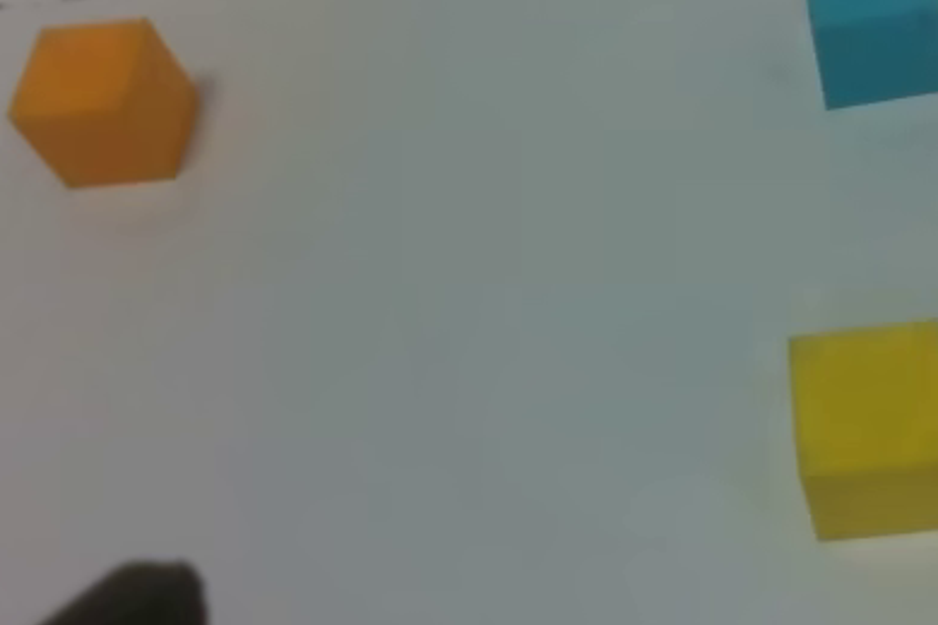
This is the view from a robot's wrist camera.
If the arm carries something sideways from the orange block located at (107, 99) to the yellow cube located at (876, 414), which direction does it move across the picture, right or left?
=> Right.
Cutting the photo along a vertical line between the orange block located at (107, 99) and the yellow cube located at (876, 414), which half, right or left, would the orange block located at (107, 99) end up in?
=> Left.
